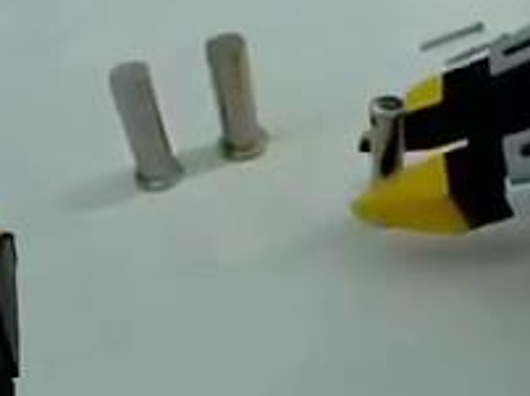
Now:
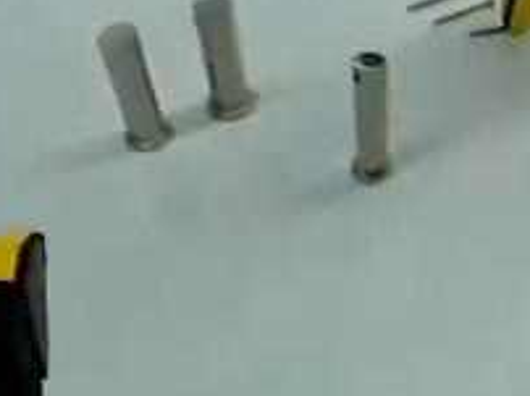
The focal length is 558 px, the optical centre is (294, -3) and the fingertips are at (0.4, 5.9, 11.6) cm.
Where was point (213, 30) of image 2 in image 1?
[226, 70]
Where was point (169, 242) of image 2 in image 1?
[180, 279]
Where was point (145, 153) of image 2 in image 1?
[156, 192]
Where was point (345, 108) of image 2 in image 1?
[361, 149]
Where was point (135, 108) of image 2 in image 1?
[145, 147]
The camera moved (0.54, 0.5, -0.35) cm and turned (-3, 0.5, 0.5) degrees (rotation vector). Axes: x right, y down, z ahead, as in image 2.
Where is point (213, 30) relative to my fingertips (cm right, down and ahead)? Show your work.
Match in image 1: (226, 70)
Lens distortion: small
Corrected for the turn = (226, 70) rotated by (3, -0.5, -0.5) degrees = (222, 41)
Shift in y = 41 - 30 = 11 px
Pixels from centre = 41 - (-3) = 44 px
Depth = (focal length * move down - pixels from centre * move ahead) / shift = (558 * 0.5 - 44 * (-0.35)) / 11 = (279 - (-15.4)) / 11 = 294.4 / 11 = 26.8 cm
Right of the camera = (x - centre x) * depth / focal length = (213 - 294) * 26.8 / 558 = -3.9 cm
Down from the camera = (y - centre y) * depth / focal length = (30 - (-3)) * 26.8 / 558 = 1.6 cm
From the fingertips = (right, down, depth) - fingertips = (-3.9, 1.6, 26.8) - (0.4, 5.9, 11.6) = (-4.3, -4.3, 15.2) cm
If I closed now, would that point be between the fingertips? no
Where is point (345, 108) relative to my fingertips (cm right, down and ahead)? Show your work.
Match in image 1: (361, 149)
Lens distortion: small
Corrected for the turn = (361, 149) rotated by (3, -0.5, -0.5) degrees = (356, 117)
Shift in x = 356 - 345 = 11 px
Pixels from centre = 356 - 294 = 62 px
Depth = (focal length * move right - pixels from centre * move ahead) / shift = (558 * 0.54 - 62 * (-0.35)) / 11 = (301.32 - (-21.7)) / 11 = 323.02 / 11 = 29.4 cm
Right of the camera ~ 2.7 cm
Down from the camera ~ 6.0 cm
From the fingertips = (right, down, depth) - fingertips = (2.7, 6.0, 29.4) - (0.4, 5.9, 11.6) = (2.3, 0.1, 17.8) cm
If I closed now, would that point be between the fingertips? no
